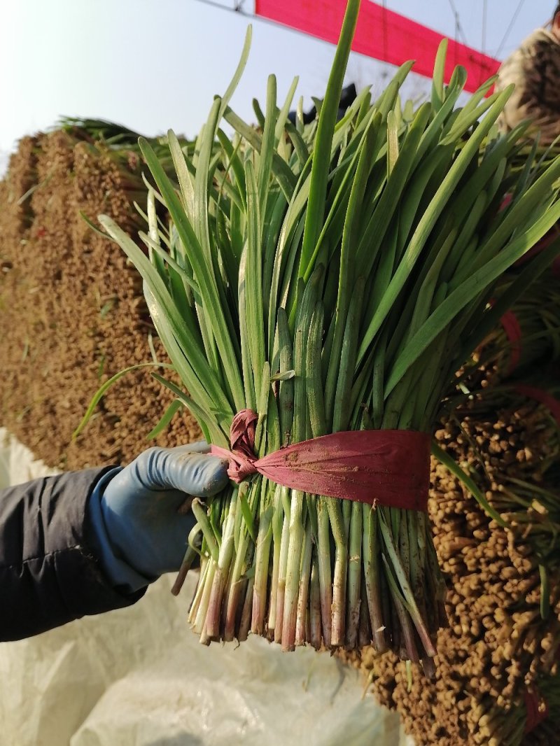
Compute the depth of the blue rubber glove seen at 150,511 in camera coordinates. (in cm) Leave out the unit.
56
